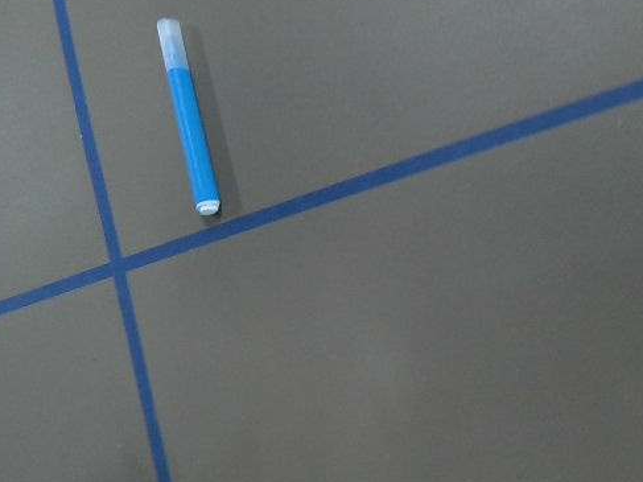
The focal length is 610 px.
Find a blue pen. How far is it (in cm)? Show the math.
Location: (203, 189)
Edges: (165, 19), (210, 214)
Apparent span = √((210 − 165)² + (214 − 19)²) = 200 px
Physical span ≈ 13.4 cm
Distance = focal length × physical span ÷ apparent span = 610 × 13.4 ÷ 200 = 40.9 cm
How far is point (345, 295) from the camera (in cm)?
35.8
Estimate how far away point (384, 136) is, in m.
0.355
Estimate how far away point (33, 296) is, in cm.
43.5
